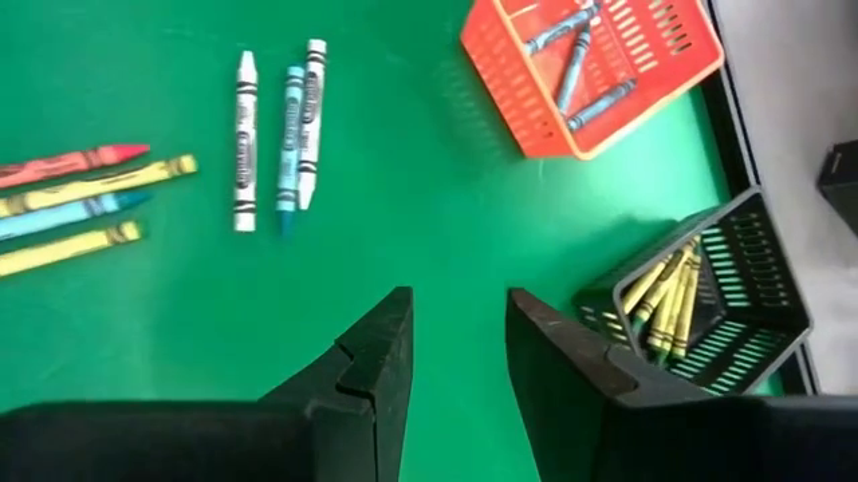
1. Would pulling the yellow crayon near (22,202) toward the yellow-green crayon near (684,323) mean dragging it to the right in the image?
yes
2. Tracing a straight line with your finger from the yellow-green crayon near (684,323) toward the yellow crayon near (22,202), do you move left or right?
left
